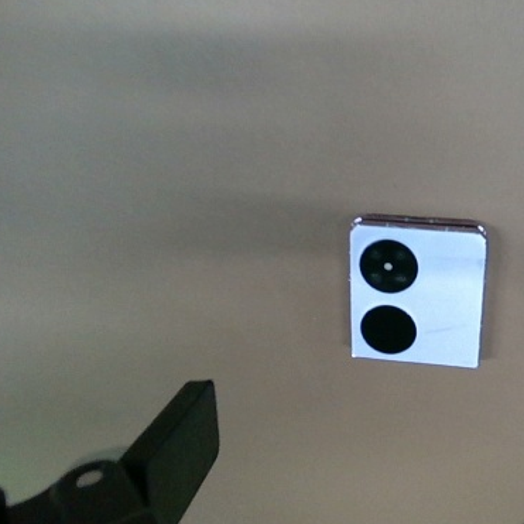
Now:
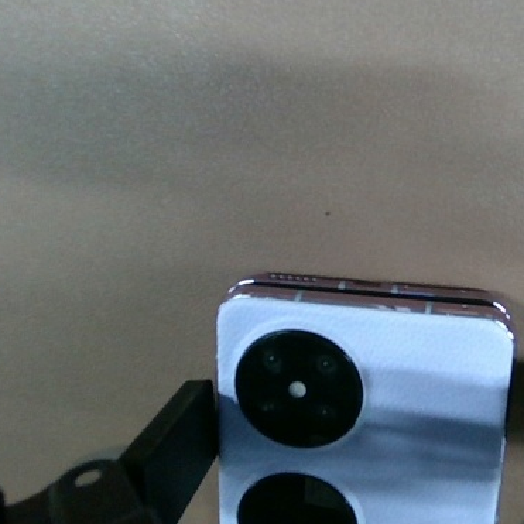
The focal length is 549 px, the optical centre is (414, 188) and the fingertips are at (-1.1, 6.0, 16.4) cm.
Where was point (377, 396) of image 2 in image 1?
[424, 269]
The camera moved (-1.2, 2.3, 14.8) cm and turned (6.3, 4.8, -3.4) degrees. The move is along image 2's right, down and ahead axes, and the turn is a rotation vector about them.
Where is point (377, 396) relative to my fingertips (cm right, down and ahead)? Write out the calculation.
Same point in image 1: (424, 269)
Lens distortion: small
With the camera's turn undone = (424, 269) rotated by (-6.3, -4.8, 3.4) degrees = (371, 331)
Shift in y = 331 - 396 = -65 px
Pixels from centre = 331 - 188 = 143 px
Depth = (focal length · move down - pixels from centre · move ahead) / shift = (549 · 2.3 - 143 · 14.8) / (-65) = (1262.7 - 2116.4) / (-65) = -853.7 / (-65) = 13.1 cm
Right of the camera = (x - centre x) · depth / focal length = (377 - 414) · 13.1 / 549 = -0.9 cm
Down from the camera = (y - centre y) · depth / focal length = (396 - 188) · 13.1 / 549 = 5.0 cm
Offset = (right, down, depth) - fingertips = (-0.9, 5.0, 13.1) - (-1.1, 6.0, 16.4) = (0.2, -1.0, -3.3) cm
Between the fingers? maybe
